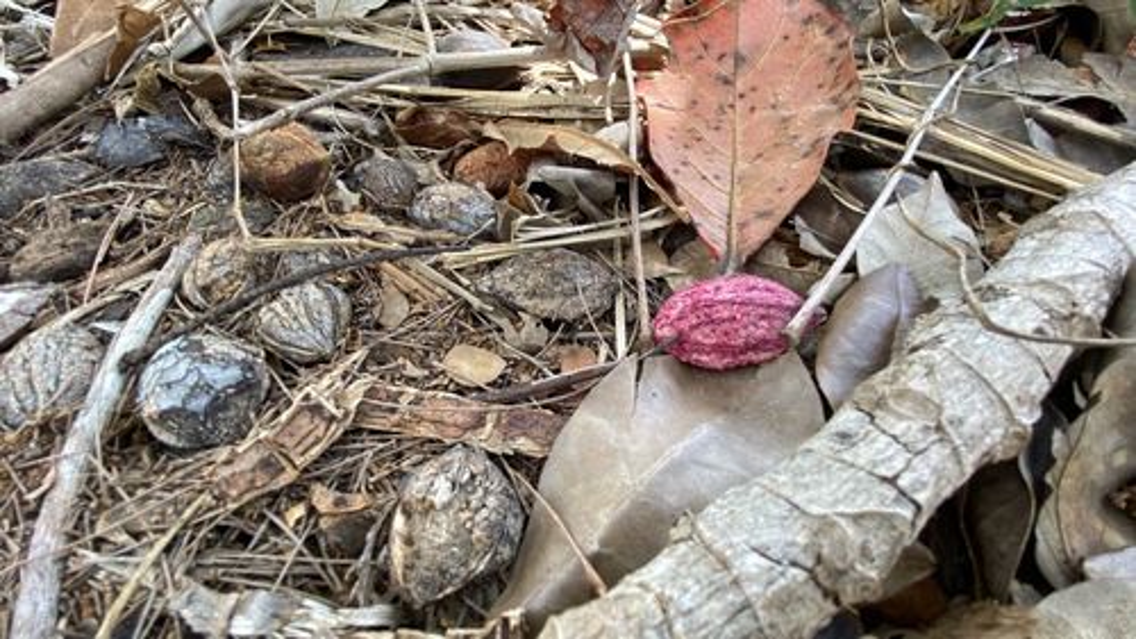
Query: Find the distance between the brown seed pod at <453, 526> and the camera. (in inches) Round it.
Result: Around 18 in.
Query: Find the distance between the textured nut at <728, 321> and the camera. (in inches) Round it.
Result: Around 19 in.
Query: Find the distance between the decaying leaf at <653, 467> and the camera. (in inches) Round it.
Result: Around 18 in.
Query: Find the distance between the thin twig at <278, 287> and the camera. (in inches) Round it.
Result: Around 20 in.
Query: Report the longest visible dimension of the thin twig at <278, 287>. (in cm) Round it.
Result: 10 cm or so.
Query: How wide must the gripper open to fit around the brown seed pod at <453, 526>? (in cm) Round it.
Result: Around 3 cm across.
